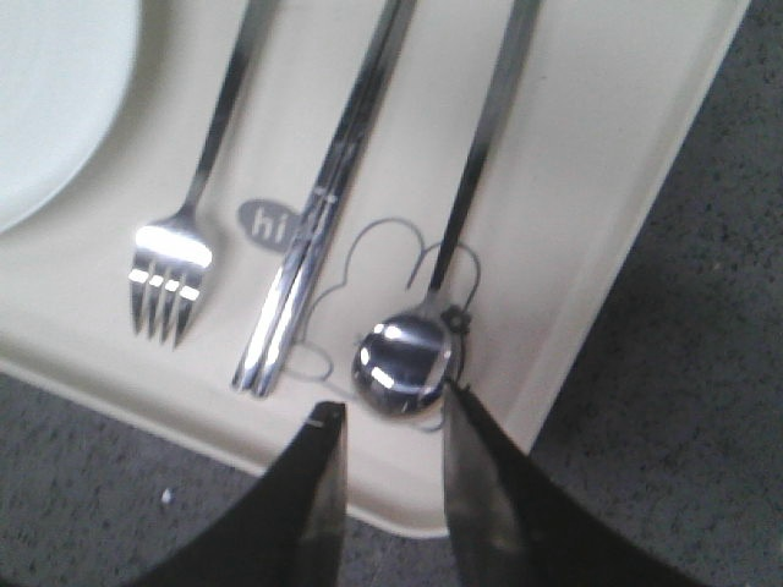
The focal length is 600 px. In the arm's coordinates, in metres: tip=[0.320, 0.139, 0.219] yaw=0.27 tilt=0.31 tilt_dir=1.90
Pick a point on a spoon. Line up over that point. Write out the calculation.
Spoon: pixel (406, 360)
Spot straight below the gripper: (405, 353)
Error right in the picture ≈ 0.000 m
Error up in the picture ≈ -0.002 m
Picture right, in the arm's axes = (cos(yaw), sin(yaw)) = (cos(0.27), sin(0.27)) = (0.964, 0.267)
Picture up, in the arm's axes = (-sin(yaw), cos(yaw)) = (-0.267, 0.964)
Move = error right * picture right + error up * picture up = 0.000 * (0.964, 0.267) + (-0.002) * (-0.267, 0.964) = (0.001, -0.002) m
Goal = tip + move = (0.320, 0.139) + (0.001, -0.002) = (0.321, 0.137) m
Length of the move = sqrt(0.001^2 + (-0.002)^2) = 0.002 m
Lined up before the move (within 0.02 m)? 0.002 < 0.02, so yes
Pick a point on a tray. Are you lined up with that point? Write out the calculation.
Tray: pixel (618, 73)
Spot straight below the gripper: (405, 353)
Error right in the picture ≈ 0.075 m
Error up in the picture ≈ 0.096 m
Picture right, in the arm's axes = (cos(yaw), sin(yaw)) = (cos(0.27), sin(0.27)) = (0.964, 0.267)
Picture up, in the arm's axes = (-sin(yaw), cos(yaw)) = (-0.267, 0.964)
Move = error right * picture right + error up * picture up = 0.075 * (0.964, 0.267) + 0.096 * (-0.267, 0.964) = (0.047, 0.113) m
Goal = tip + move = (0.320, 0.139) + (0.047, 0.113) = (0.367, 0.252) m
Length of the move = sqrt(0.047^2 + 0.113^2) = 0.122 m
Lined up (within 0.02 m)? 0.122 >= 0.02, so no
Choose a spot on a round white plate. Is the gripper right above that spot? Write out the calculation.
Round white plate: pixel (66, 51)
Spot straight below the gripper: (405, 353)
Error right in the picture ≈ -0.112 m
Error up in the picture ≈ 0.107 m
Picture right, in the arm's axes = (cos(yaw), sin(yaw)) = (cos(0.27), sin(0.27)) = (0.964, 0.267)
Picture up, in the arm's axes = (-sin(yaw), cos(yaw)) = (-0.267, 0.964)
Move = error right * picture right + error up * picture up = -0.112 * (0.964, 0.267) + 0.107 * (-0.267, 0.964) = (-0.137, 0.073) m
Goal = tip + move = (0.320, 0.139) + (-0.137, 0.073) = (0.183, 0.212) m
Length of the move = sqrt((-0.137)^2 + 0.073^2) = 0.155 m
Lined up (within 0.02 m)? 0.155 >= 0.02, so no
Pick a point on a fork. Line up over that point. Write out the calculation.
Fork: pixel (173, 259)
Spot straight below the gripper: (405, 353)
Error right in the picture ≈ -0.076 m
Error up in the picture ≈ 0.036 m
Picture right, in the arm's axes = (cos(yaw), sin(yaw)) = (cos(0.27), sin(0.27)) = (0.964, 0.267)
Picture up, in the arm's axes = (-sin(yaw), cos(yaw)) = (-0.267, 0.964)
Move = error right * picture right + error up * picture up = -0.076 * (0.964, 0.267) + 0.036 * (-0.267, 0.964) = (-0.083, 0.014) m
Goal = tip + move = (0.320, 0.139) + (-0.083, 0.014) = (0.237, 0.153) m
Length of the move = sqrt((-0.083)^2 + 0.014^2) = 0.084 m
Lined up before the move (within 0.02 m)? 0.084 >= 0.02, so no
